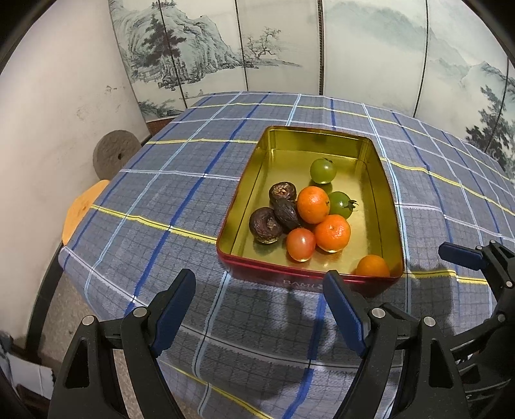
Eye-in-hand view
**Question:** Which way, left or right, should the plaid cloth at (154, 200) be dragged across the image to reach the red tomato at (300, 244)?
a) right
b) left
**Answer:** a

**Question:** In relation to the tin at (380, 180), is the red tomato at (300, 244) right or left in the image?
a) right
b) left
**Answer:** b

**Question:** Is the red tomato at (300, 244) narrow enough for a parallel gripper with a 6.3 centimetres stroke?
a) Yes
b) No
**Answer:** a

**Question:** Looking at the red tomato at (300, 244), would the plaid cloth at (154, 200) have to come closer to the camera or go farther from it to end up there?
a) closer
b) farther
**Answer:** a

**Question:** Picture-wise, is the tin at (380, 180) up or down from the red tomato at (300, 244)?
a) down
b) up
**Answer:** b

